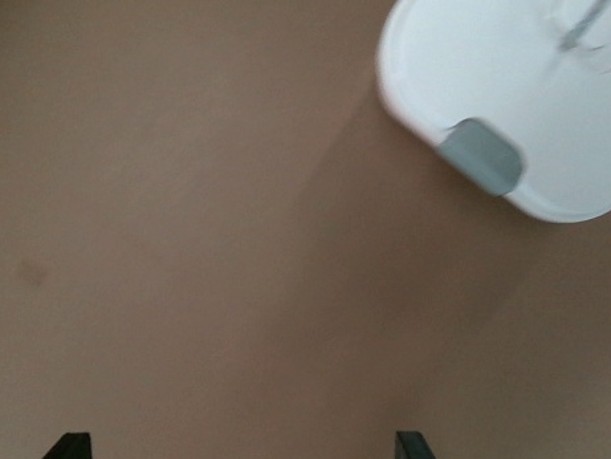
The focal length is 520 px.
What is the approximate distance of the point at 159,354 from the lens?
0.558 m

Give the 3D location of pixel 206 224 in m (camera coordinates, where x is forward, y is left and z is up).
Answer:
(0.546, 0.107, 0.005)

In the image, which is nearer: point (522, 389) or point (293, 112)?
point (293, 112)

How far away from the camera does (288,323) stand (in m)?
0.566

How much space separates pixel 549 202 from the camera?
41.6 cm

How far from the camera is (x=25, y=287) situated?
1.756 ft

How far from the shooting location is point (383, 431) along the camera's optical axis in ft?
1.938

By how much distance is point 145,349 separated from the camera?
0.555 meters

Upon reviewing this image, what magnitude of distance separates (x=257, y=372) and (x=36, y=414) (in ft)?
0.834

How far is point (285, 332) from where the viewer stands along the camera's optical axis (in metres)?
0.567

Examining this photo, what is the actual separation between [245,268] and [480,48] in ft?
1.013

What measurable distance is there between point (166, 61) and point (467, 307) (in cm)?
41.8

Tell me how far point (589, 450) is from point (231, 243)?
1.609 ft

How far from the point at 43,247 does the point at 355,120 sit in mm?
359

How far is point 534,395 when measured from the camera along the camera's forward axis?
1.974 feet

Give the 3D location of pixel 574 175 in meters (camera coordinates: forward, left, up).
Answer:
(0.413, -0.210, 0.042)

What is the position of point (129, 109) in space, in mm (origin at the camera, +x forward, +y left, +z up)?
(525, 183, 124)

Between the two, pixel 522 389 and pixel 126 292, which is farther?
pixel 522 389

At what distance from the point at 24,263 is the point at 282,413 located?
0.329 metres

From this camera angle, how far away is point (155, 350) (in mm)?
557
